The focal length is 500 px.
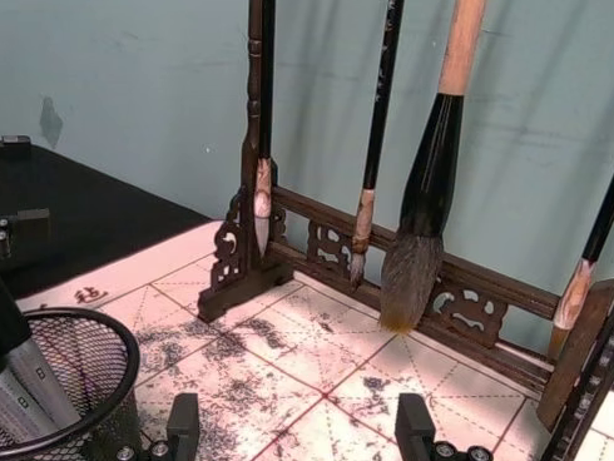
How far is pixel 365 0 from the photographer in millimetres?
392

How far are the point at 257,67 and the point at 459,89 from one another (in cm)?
14.6

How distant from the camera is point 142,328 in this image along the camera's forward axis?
1.223ft

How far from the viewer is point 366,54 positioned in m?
0.404

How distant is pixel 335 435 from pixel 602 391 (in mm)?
144

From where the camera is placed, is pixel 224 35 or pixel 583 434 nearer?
pixel 583 434

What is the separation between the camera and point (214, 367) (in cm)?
34.1

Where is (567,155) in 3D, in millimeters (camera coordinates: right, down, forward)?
(173, -50, 342)

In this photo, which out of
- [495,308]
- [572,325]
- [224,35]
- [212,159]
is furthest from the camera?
[212,159]

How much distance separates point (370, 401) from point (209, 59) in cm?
36.7

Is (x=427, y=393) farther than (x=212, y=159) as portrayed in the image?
No

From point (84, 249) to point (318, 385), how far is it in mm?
283

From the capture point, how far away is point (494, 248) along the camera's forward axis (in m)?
0.388

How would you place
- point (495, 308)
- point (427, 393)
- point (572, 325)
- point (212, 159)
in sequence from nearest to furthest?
1. point (572, 325)
2. point (495, 308)
3. point (427, 393)
4. point (212, 159)

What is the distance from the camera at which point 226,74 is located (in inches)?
19.55

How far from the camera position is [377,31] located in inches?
15.51

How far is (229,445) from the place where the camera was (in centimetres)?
28.3

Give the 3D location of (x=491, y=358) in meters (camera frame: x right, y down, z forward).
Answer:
(0.106, 0.074, 0.287)

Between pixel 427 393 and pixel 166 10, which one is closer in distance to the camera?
pixel 427 393

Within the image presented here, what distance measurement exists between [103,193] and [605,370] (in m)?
0.552

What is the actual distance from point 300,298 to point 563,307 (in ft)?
0.739

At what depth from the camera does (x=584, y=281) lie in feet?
0.763

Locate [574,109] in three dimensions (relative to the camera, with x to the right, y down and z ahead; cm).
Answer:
(17.2, -7.8, 33.2)
